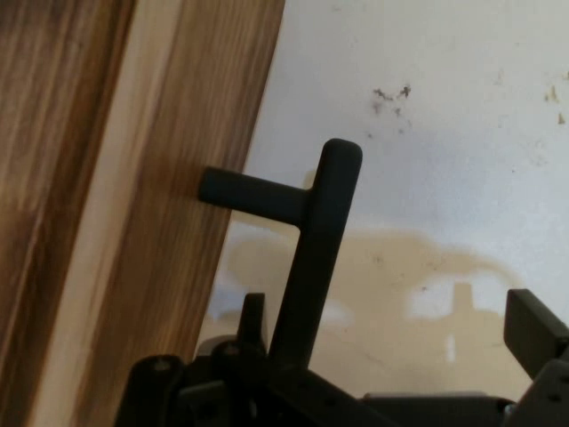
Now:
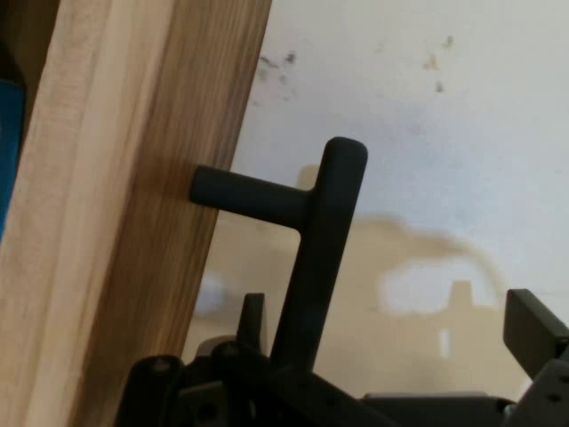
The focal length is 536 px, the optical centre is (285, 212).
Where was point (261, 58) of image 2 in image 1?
[377, 92]
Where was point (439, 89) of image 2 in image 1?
[562, 121]
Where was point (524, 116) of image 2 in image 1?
out of view
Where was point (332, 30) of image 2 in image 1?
[450, 64]
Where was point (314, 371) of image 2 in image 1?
hidden
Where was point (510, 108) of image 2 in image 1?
out of view
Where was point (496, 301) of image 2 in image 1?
out of view
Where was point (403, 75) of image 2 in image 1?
[524, 107]
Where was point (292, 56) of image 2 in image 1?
[408, 89]
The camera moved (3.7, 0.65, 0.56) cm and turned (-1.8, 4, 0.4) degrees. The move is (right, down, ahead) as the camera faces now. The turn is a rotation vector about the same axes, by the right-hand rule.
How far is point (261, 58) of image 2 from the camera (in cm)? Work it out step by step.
Match in image 1: (377, 92)
Lens distortion: small
Corrected for the turn = (377, 92) rotated by (1.8, -4, -0.4) degrees = (339, 75)
Parallax in x = 339 − 261 = 78 px
Pixels from centre = 339 − 285 = 54 px
Depth = (focal length × move right − pixels from centre × move ahead) / parallax = (536 × 3.7 − 54 × 0.56) / 78 = (1983.2 − 30.24) / 78 = 1952.96 / 78 = 25.0 cm
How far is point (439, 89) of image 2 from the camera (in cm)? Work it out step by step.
Match in image 1: (562, 121)
Lens distortion: small
Corrected for the turn = (562, 121) rotated by (1.8, -4, -0.4) degrees = (517, 105)
Parallax in x = 517 − 439 = 78 px
Pixels from centre = 517 − 285 = 232 px
Depth = (focal length × move right − pixels from centre × move ahead) / parallax = (536 × 3.7 − 232 × 0.56) / 78 = (1983.2 − 129.92) / 78 = 1853.28 / 78 = 23.8 cm
